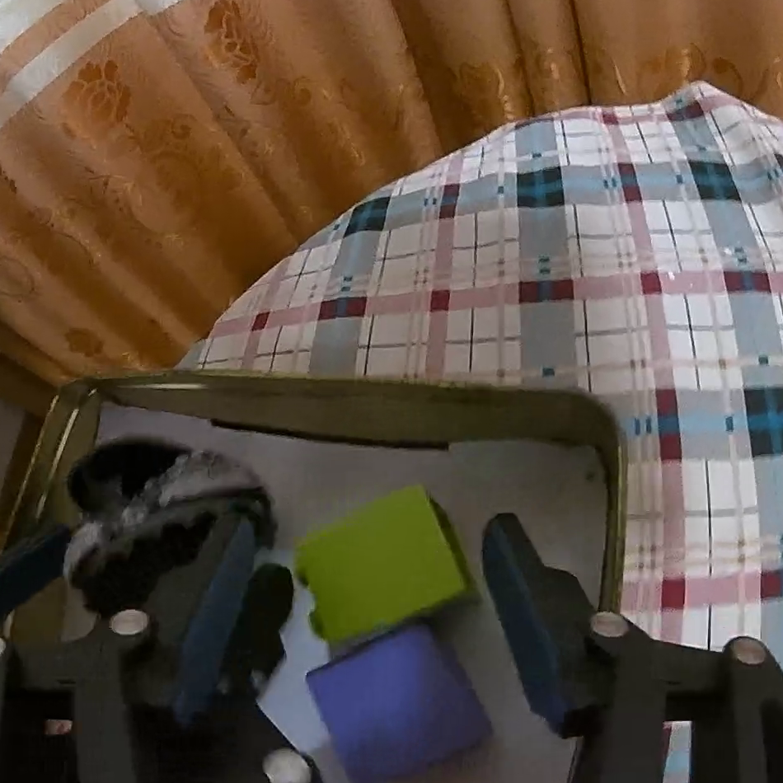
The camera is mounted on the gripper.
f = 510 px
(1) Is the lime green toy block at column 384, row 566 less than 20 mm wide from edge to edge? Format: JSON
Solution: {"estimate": false}
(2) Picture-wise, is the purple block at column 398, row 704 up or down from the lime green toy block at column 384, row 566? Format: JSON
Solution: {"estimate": "down"}
